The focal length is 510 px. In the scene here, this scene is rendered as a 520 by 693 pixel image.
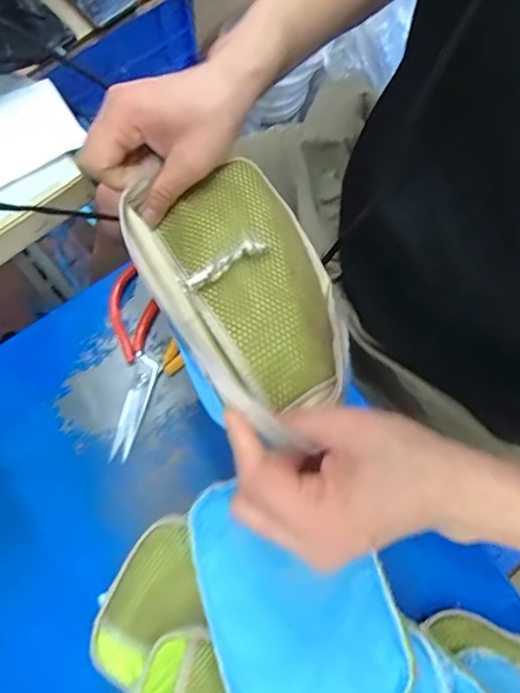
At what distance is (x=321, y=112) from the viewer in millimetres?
575

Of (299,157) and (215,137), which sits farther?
(299,157)

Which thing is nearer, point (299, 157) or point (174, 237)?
point (174, 237)

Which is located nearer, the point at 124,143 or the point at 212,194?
the point at 124,143

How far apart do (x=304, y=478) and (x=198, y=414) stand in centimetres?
23.5

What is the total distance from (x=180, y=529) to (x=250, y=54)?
378 mm

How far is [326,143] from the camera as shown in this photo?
0.542 m

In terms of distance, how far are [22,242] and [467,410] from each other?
0.440 meters

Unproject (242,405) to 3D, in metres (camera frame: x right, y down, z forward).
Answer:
(-0.010, 0.034, 0.293)

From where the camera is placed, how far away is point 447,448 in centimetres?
27.4

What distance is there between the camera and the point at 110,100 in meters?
0.345

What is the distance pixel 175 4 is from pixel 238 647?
0.974m

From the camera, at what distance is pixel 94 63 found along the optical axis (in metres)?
0.866

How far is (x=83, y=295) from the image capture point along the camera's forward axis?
0.506 meters

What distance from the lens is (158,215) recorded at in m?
0.378

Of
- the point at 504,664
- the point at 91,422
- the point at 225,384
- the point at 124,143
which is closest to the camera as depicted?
the point at 225,384

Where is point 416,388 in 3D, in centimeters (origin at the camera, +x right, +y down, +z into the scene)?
(15.3, 4.1, 49.6)

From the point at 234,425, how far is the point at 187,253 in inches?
5.55

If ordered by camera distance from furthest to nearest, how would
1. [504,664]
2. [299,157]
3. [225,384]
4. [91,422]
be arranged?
1. [299,157]
2. [91,422]
3. [504,664]
4. [225,384]

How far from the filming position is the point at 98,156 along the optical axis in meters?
0.338

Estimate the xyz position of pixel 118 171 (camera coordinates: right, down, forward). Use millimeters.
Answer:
(-98, -121, 351)

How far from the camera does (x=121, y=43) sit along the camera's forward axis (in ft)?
2.865

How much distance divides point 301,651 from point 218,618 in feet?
0.224
